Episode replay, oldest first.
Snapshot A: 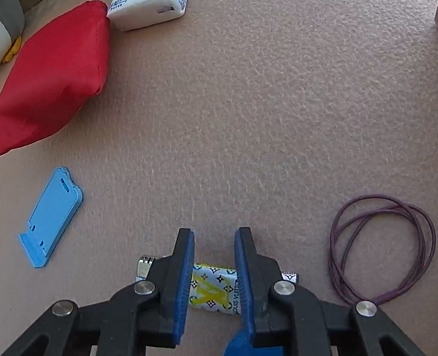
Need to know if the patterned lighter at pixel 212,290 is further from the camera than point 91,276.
no
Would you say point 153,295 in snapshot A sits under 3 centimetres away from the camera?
no
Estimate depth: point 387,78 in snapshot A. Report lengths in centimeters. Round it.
11 centimetres
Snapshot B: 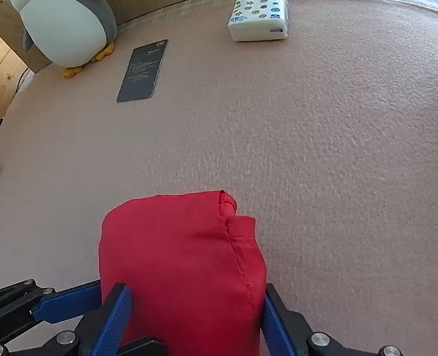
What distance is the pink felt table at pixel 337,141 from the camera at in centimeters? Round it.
16 centimetres
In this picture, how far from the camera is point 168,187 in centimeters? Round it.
20 centimetres
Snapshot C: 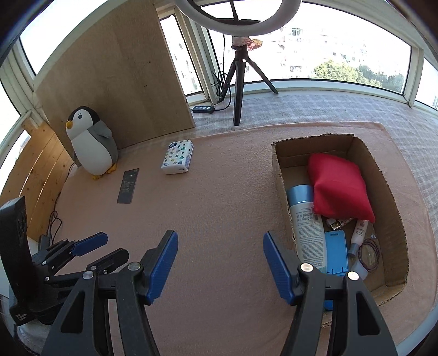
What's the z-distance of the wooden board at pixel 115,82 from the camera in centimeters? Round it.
30 centimetres
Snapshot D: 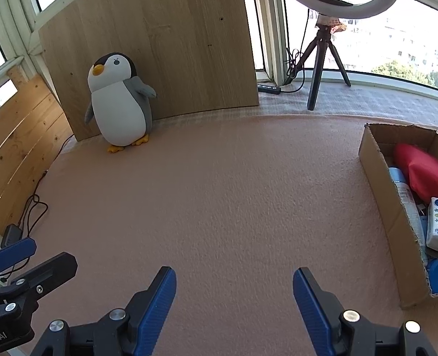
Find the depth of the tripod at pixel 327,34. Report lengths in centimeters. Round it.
36 centimetres
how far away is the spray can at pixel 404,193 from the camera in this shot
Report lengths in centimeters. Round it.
22 centimetres
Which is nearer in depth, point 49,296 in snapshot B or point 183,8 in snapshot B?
point 49,296 in snapshot B
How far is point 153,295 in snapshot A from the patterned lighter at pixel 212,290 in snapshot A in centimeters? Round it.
5 centimetres
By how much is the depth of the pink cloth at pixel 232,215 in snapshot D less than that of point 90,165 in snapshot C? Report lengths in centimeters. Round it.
7 centimetres
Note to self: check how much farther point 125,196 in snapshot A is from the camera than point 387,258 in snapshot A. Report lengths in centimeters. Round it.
5 centimetres
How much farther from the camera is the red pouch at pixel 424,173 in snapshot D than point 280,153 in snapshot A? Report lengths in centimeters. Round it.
7 centimetres
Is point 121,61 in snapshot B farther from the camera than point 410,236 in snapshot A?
yes
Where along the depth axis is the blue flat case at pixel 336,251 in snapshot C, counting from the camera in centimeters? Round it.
18 centimetres
